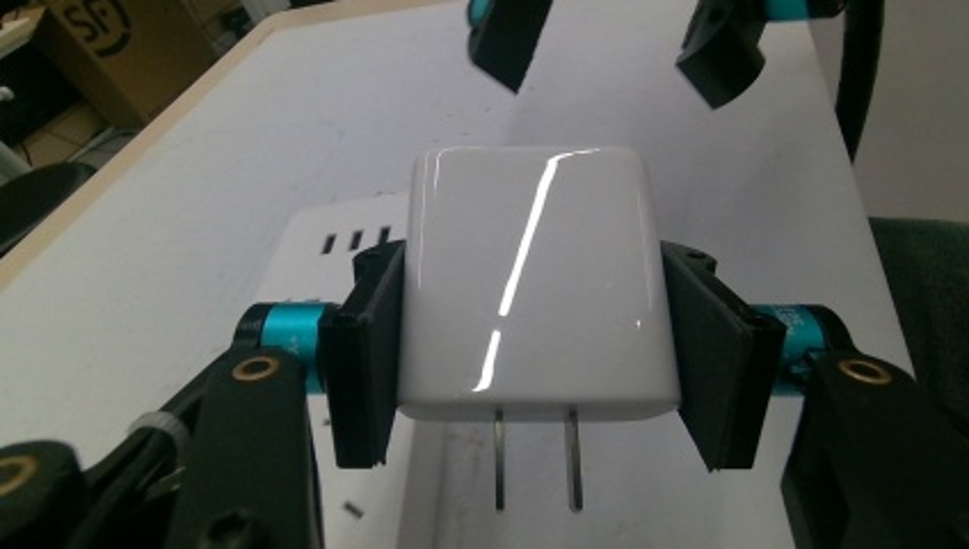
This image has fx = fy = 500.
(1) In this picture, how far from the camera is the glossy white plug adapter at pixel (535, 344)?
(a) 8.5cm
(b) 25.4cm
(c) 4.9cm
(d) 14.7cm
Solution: a
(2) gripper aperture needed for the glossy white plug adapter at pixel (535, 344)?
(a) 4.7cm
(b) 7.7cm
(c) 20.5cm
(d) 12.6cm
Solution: a
